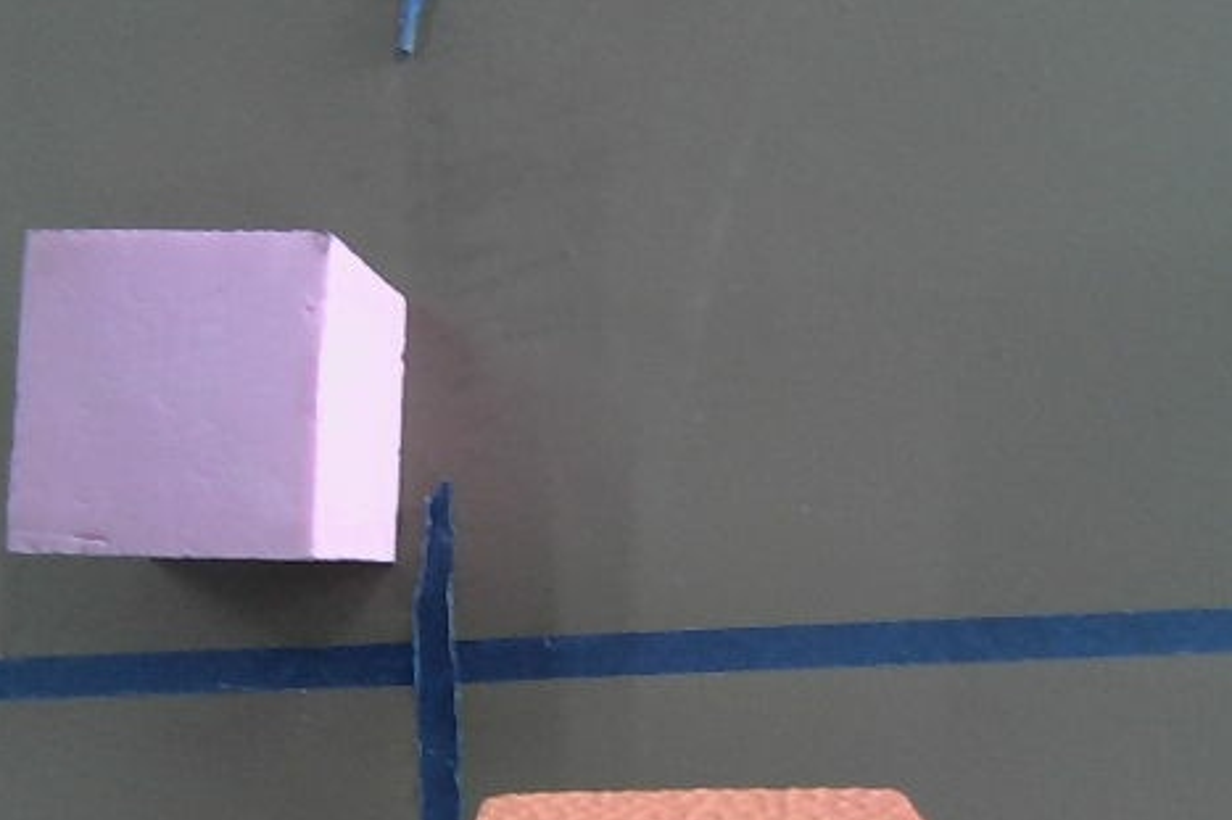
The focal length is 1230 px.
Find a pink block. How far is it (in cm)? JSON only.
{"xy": [209, 375], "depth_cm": 23.2}
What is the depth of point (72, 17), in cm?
30.6
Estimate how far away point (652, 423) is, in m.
0.286
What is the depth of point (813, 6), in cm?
29.6
